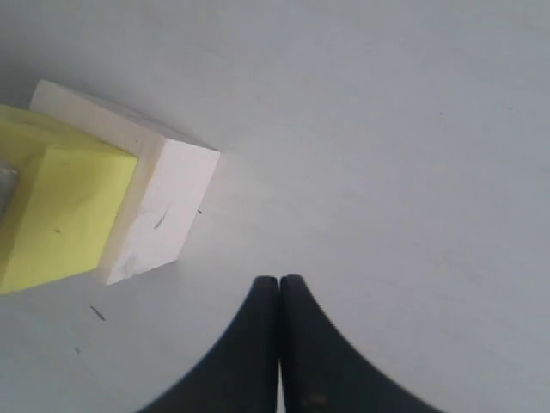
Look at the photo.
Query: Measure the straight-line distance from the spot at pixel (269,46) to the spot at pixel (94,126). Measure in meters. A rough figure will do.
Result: 0.12 m or so.
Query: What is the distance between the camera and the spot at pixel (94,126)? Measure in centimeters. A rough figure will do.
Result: Roughly 22 cm.
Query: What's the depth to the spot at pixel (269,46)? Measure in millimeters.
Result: Around 278 mm.
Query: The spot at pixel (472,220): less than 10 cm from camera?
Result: nope
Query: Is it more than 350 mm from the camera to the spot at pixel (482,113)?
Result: nope
